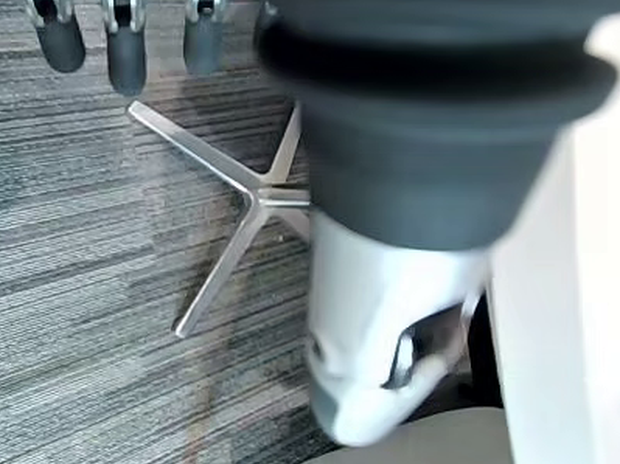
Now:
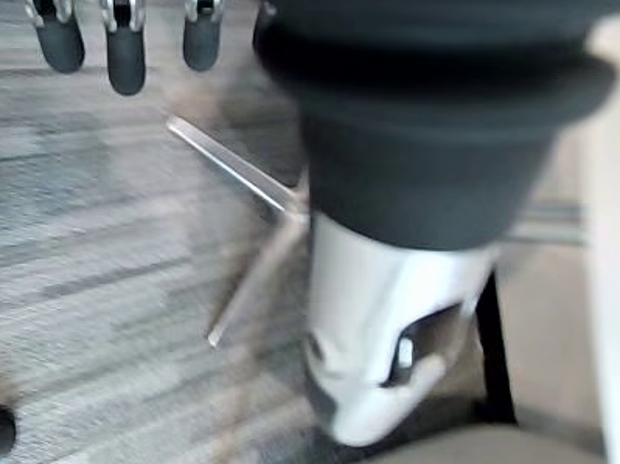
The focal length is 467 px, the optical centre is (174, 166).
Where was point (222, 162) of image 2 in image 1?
[187, 147]
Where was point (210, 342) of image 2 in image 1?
[176, 332]
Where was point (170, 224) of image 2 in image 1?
[131, 213]
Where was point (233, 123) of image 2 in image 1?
[197, 107]
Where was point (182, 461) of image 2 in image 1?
[148, 455]
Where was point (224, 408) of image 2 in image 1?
[192, 399]
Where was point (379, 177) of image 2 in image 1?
on the gripper
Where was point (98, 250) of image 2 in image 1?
[53, 243]
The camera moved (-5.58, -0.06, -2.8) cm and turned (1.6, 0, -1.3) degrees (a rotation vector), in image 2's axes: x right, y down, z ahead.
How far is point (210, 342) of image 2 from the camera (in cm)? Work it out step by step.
In image 1: (176, 332)
Lens distortion: small
With the camera's turn undone = (176, 332) rotated by (-1.6, 0, 1.3) degrees = (172, 347)
Parallax in x = 172 - 210 = -38 px
Pixels from centre = 172 - 174 = -2 px
Depth = (focal length · move right - pixels from centre · move ahead) / parallax = (467 · (-5.58) - (-2) · (-2.8)) / (-38) = (-2605.86 - 5.6) / (-38) = -2611.46 / (-38) = 68.7 cm
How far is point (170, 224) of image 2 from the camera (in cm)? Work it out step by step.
In image 1: (131, 213)
Lens distortion: small
With the camera's turn undone = (131, 213) rotated by (-1.6, 0, 1.3) degrees = (130, 225)
Parallax in x = 130 - 170 = -40 px
Pixels from centre = 130 - 174 = -44 px
Depth = (focal length · move right - pixels from centre · move ahead) / parallax = (467 · (-5.58) - (-44) · (-2.8)) / (-40) = (-2605.86 - 123.2) / (-40) = -2729.06 / (-40) = 68.2 cm
